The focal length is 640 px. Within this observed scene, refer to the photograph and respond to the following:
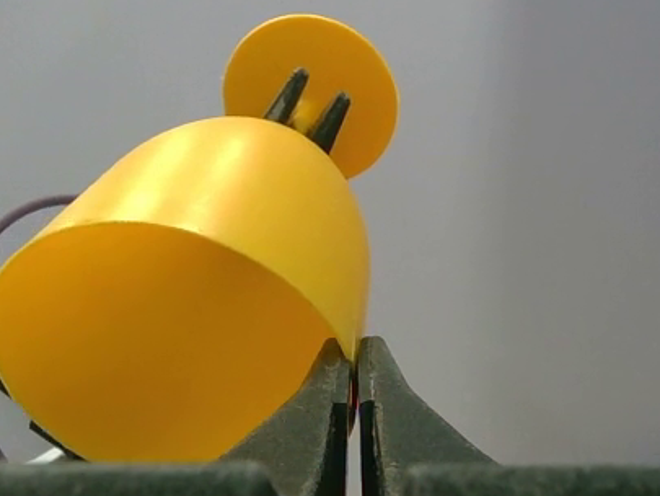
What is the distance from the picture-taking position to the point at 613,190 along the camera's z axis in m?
0.756

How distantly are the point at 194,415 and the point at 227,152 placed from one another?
71 mm

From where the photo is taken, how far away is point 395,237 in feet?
2.414

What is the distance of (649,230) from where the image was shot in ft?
2.523

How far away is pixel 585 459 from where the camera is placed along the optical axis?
31.76 inches

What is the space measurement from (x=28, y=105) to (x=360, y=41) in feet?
1.787

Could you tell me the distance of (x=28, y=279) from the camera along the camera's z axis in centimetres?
14.2

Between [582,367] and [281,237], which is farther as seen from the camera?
[582,367]

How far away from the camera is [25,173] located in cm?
69.6

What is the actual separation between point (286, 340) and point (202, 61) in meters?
0.577

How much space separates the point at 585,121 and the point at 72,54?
0.570 meters

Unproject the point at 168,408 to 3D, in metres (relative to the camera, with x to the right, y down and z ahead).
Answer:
(-0.042, 0.042, 0.169)

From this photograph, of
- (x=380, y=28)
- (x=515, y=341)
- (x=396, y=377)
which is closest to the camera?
(x=396, y=377)

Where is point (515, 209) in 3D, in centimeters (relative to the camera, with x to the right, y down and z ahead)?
(21.8, -4.5, 74.6)

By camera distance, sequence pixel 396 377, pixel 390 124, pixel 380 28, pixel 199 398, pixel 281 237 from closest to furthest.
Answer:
pixel 396 377 → pixel 281 237 → pixel 199 398 → pixel 390 124 → pixel 380 28

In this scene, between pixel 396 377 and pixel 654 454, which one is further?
pixel 654 454

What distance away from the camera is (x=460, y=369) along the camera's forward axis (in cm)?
76.8

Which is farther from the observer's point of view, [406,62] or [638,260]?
[638,260]

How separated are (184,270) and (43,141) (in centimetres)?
59.9

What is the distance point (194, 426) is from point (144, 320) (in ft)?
0.104

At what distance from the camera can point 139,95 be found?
2.276 feet

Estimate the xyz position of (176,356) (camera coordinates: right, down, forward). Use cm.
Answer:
(-4.1, 2.9, 17.1)

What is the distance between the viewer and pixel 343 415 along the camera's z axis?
3.90 inches
